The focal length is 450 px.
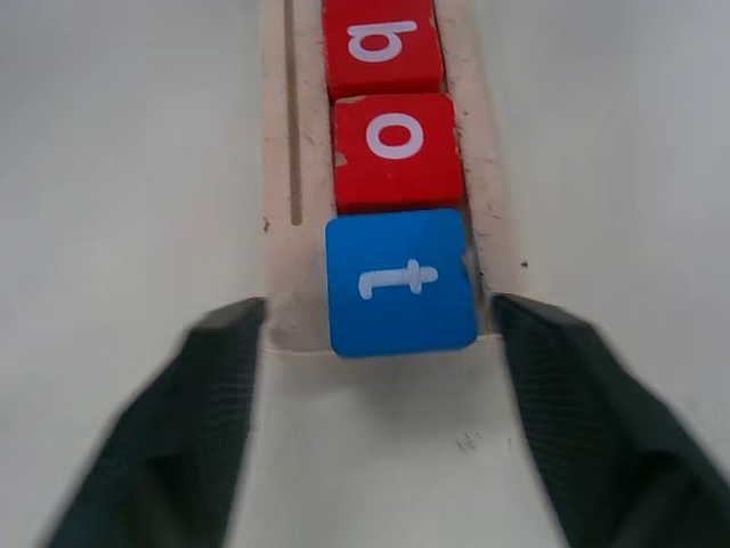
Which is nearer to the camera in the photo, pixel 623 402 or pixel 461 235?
pixel 623 402

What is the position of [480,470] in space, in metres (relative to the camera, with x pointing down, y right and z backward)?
(0.048, 0.030, -0.109)

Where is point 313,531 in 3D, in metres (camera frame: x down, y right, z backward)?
(0.061, -0.011, -0.105)

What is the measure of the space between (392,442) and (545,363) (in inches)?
1.97

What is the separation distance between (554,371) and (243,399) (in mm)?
56

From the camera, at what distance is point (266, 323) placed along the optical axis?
0.356 ft

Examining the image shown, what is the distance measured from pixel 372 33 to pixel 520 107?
52 millimetres

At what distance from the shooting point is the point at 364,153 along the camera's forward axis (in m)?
0.111

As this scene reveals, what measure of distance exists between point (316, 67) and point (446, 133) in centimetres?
4.6

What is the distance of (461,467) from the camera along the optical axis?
0.110 meters

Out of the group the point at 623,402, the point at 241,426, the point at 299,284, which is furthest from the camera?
the point at 299,284

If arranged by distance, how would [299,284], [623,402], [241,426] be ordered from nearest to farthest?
[623,402], [241,426], [299,284]

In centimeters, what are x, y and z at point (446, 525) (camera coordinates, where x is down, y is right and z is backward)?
(6.0, 2.1, -10.6)

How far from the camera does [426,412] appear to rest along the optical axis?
4.48 inches

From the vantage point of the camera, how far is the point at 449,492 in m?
0.108

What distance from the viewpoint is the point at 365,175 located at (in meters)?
0.110

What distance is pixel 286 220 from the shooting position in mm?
118

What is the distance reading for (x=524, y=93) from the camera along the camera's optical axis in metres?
0.141

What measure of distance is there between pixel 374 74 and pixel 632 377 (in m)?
0.093

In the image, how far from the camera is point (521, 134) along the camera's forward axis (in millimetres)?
137

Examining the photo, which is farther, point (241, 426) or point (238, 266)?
point (238, 266)

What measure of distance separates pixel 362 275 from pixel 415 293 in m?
0.012
